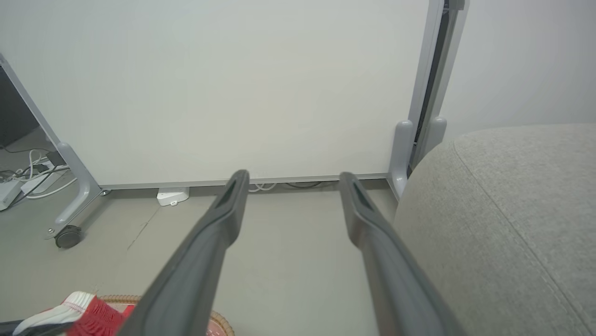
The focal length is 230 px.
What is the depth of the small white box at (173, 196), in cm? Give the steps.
True size ≈ 9.7 cm
Opposite edges: (157, 197), (188, 196)
Apparent size = √((188 − 157)² + (197 − 196)²) = 31 px
Depth = focal length × true size / apparent size = 230 × 9.7 / 31 = 72.0 cm
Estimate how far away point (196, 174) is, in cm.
68.3
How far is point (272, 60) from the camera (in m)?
0.486
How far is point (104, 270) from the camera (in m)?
0.560
